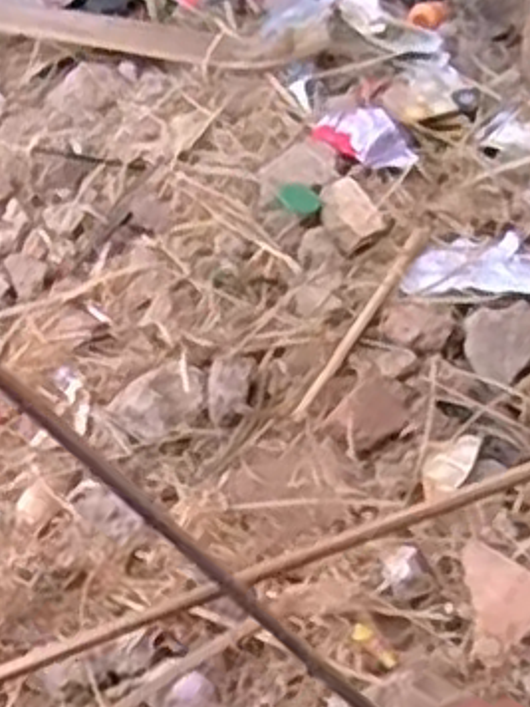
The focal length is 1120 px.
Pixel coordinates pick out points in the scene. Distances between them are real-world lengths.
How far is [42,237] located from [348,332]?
1.045 feet

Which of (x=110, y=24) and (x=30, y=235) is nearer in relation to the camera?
(x=30, y=235)

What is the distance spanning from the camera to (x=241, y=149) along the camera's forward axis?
121.6cm

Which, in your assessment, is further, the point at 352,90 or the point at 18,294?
the point at 352,90

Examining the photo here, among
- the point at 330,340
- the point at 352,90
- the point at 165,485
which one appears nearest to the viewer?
the point at 165,485

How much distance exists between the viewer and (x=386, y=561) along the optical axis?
0.867m

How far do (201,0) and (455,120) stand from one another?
34.8cm

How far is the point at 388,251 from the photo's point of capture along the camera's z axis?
111.3cm

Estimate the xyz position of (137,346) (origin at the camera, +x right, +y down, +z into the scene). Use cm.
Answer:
(-11.5, -0.6, 102.1)

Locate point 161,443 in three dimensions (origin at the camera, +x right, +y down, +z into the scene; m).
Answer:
(-0.088, 0.077, 0.952)

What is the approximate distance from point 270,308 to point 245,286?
0.038 m

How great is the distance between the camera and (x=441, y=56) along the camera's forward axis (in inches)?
52.00

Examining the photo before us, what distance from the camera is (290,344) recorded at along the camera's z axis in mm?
1031

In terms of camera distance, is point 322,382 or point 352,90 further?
point 352,90

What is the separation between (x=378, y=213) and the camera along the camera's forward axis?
113.8 cm

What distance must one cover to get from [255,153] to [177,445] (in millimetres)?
391

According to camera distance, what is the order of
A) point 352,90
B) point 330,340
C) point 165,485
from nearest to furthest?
1. point 165,485
2. point 330,340
3. point 352,90

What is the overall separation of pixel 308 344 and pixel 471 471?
19.2 centimetres

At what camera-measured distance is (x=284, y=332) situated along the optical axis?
103.9 centimetres

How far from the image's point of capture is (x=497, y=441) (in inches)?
38.03

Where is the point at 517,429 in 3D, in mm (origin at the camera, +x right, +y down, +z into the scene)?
(214, 66, 972)

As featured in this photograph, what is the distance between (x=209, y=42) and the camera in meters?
1.298

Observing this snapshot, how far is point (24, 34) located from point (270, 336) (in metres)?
0.545
